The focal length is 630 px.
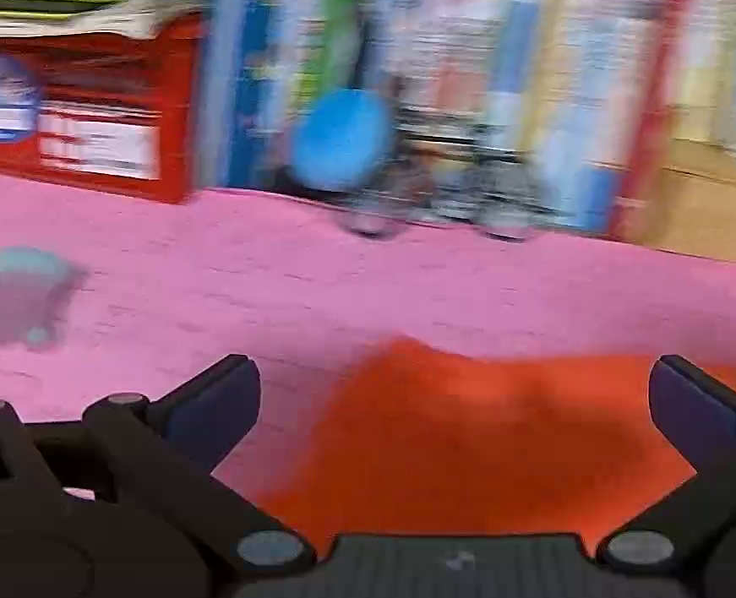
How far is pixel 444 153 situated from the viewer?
48.4cm

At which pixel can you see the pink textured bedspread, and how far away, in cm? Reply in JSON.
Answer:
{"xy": [208, 274], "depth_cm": 38.9}

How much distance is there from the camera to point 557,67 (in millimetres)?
460

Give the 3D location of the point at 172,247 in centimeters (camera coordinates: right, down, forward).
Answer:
(-13.1, -3.1, 40.8)

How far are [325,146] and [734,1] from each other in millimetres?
370

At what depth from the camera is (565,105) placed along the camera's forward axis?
47.3cm

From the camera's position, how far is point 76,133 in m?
0.447

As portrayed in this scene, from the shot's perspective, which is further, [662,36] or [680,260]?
[680,260]

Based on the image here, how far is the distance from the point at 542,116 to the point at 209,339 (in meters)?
0.319

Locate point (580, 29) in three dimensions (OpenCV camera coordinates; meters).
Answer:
(0.163, -0.208, 0.438)

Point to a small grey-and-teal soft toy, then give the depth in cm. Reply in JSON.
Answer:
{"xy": [11, 299], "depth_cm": 31.5}

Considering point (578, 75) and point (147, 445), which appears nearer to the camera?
point (147, 445)

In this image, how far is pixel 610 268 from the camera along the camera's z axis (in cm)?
46.1

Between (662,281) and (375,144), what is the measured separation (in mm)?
244

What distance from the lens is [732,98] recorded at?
47.4 cm

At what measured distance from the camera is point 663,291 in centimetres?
44.1

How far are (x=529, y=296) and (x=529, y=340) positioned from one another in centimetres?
5.2

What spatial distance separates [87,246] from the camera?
393 mm

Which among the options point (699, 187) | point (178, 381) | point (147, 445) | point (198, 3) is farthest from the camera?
point (699, 187)
